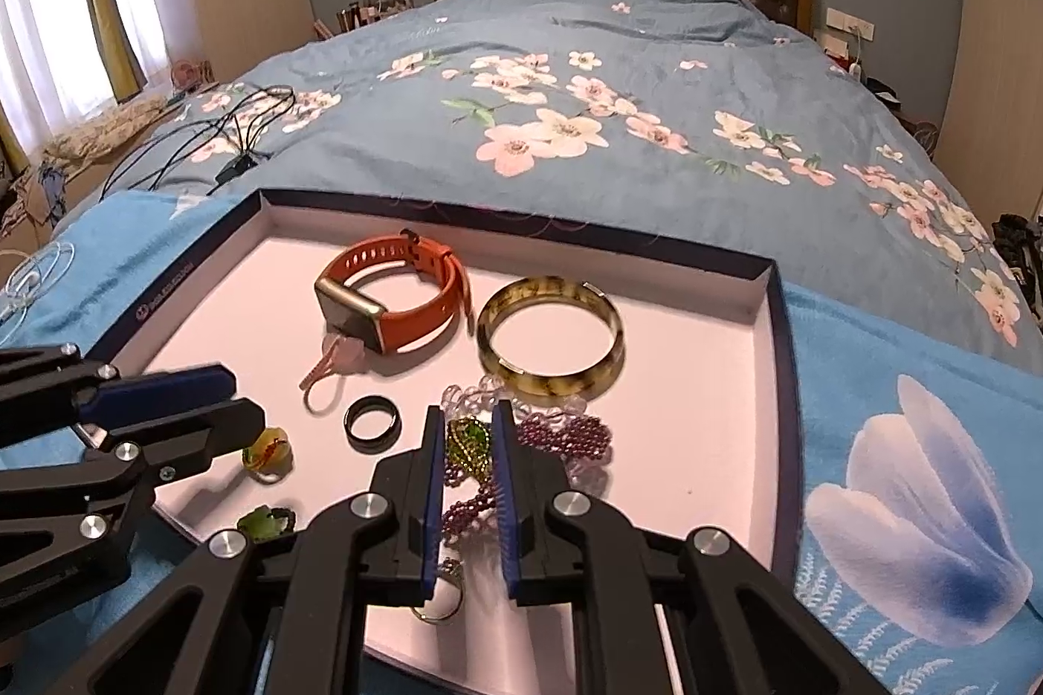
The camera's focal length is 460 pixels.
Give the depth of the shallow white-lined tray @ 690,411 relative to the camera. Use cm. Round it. About 16 centimeters
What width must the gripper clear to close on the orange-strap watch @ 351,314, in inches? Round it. About 3 inches
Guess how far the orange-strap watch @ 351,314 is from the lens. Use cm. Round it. About 19 centimeters
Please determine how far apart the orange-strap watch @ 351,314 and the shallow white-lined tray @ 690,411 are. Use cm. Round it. About 14 centimeters
